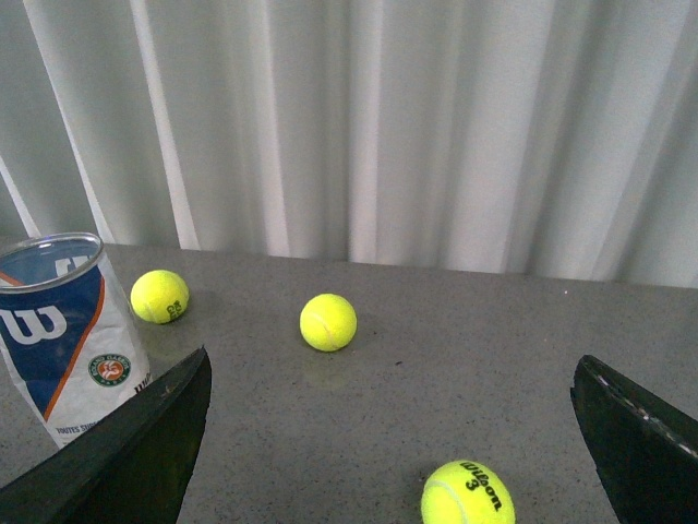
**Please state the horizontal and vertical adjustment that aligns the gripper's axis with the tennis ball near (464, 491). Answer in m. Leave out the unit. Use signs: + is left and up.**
(-0.073, -0.220)

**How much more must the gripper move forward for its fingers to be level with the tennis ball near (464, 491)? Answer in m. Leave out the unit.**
0.109

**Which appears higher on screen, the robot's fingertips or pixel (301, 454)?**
the robot's fingertips

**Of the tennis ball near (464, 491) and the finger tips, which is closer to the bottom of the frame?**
the tennis ball near (464, 491)

